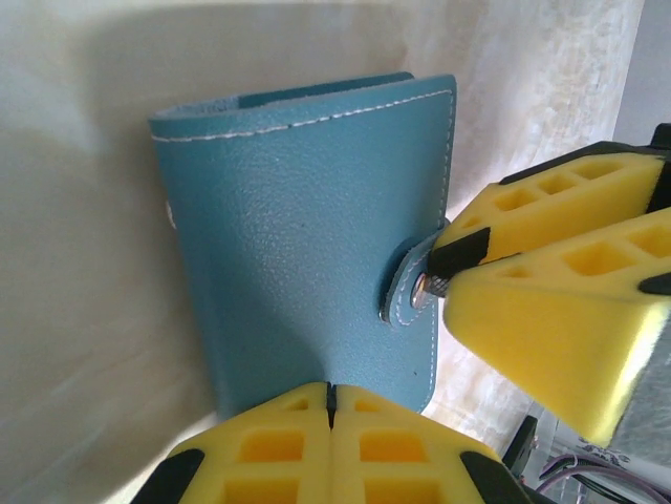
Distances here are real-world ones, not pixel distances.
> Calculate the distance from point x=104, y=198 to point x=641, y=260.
Looks like 0.097 m.
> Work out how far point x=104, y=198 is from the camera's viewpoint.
Approximately 0.065 m.
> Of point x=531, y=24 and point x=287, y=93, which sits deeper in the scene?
Point x=531, y=24 is the farther one.
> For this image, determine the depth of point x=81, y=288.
I'd estimate 0.066 m.
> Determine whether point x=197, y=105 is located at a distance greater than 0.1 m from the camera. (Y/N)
N
